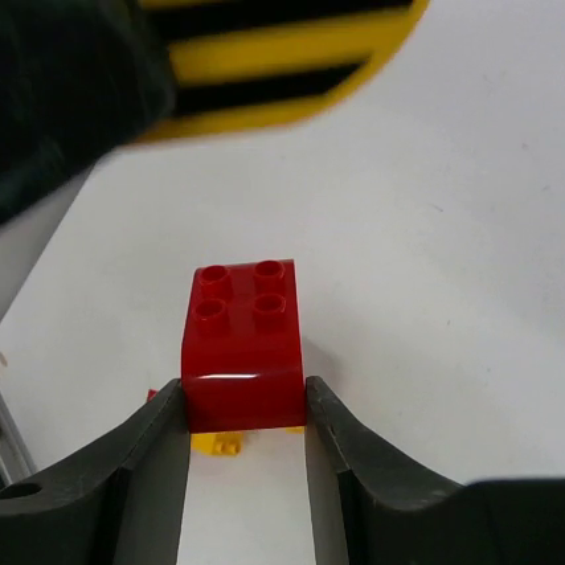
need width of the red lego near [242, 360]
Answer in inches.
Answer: About 1.2 inches
